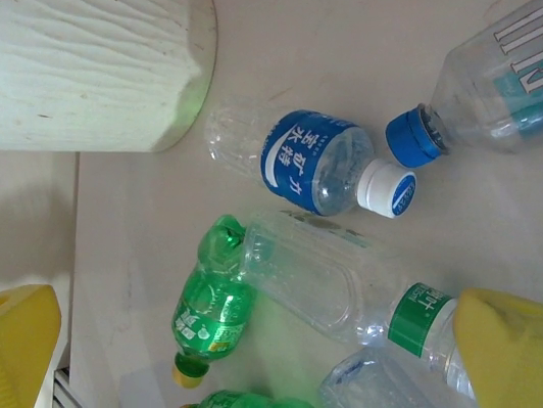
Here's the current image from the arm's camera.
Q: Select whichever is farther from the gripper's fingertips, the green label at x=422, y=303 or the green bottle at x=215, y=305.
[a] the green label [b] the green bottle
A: [b] the green bottle
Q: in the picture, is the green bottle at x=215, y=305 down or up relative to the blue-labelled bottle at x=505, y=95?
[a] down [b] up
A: [a] down
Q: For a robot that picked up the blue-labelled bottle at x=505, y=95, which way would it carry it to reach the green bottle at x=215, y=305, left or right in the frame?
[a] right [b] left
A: [b] left
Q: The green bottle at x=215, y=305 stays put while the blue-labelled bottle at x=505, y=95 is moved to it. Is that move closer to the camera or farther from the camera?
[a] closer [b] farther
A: [b] farther
